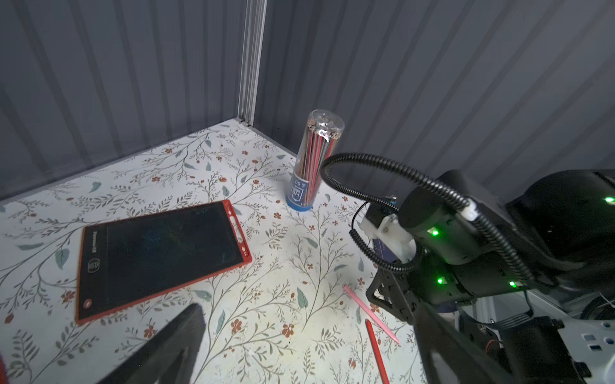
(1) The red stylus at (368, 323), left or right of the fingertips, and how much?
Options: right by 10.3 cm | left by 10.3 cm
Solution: right by 10.3 cm
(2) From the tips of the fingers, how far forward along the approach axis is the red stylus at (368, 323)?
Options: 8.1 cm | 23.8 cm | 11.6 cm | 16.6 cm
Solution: 16.6 cm
